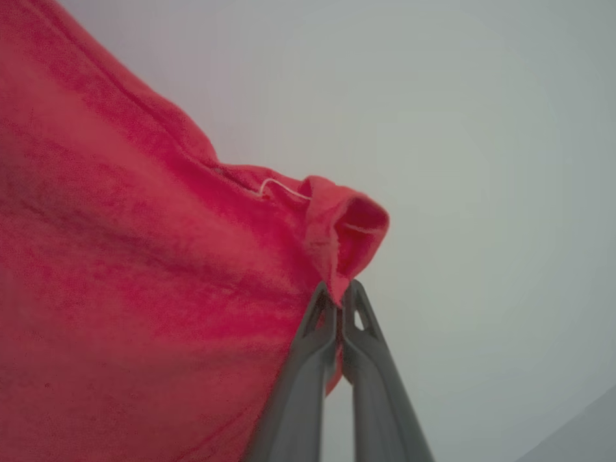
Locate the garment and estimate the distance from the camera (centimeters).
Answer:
(81, 257), 16.9 centimeters
